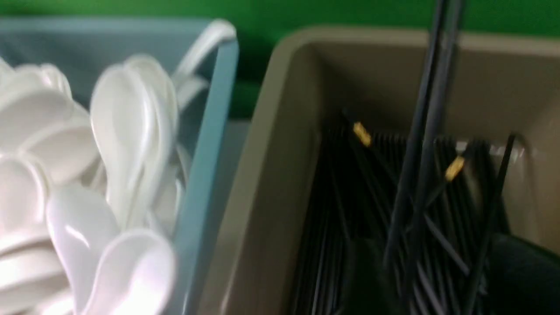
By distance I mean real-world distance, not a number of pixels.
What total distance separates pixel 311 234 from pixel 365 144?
0.09m

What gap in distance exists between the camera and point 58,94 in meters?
0.27

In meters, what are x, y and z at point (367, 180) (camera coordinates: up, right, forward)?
(-0.012, 0.061, 0.305)

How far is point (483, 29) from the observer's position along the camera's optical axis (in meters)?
0.29

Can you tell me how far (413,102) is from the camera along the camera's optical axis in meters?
0.32

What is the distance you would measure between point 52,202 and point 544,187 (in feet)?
1.05

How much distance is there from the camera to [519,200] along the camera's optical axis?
29.2 cm

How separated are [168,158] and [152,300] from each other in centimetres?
10.6

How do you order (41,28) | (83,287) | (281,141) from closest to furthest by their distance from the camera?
(83,287) → (281,141) → (41,28)

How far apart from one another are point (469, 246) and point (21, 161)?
0.29 meters

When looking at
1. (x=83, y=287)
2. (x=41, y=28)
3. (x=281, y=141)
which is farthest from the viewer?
(x=41, y=28)

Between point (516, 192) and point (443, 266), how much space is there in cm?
8.8

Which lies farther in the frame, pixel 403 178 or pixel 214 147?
pixel 403 178

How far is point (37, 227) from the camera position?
0.685 feet

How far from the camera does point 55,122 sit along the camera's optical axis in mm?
255

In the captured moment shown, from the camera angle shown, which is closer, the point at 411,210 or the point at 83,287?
the point at 83,287

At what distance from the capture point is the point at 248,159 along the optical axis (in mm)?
233

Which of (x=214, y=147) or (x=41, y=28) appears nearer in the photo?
(x=214, y=147)

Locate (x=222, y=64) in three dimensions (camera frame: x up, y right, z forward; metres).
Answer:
(0.070, -0.046, 0.274)

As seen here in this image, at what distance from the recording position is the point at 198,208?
8.56 inches

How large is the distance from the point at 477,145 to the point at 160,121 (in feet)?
0.78

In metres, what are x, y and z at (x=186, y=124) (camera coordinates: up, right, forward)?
(0.030, -0.076, 0.294)

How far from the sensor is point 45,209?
0.723ft
